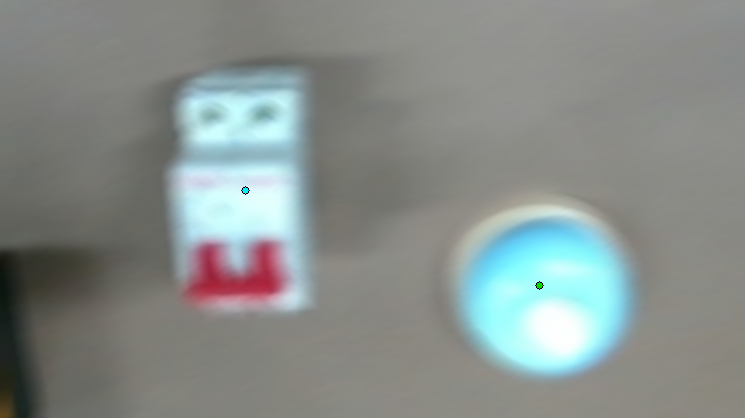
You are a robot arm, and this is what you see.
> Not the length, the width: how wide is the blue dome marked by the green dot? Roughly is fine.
It measures about 7cm.
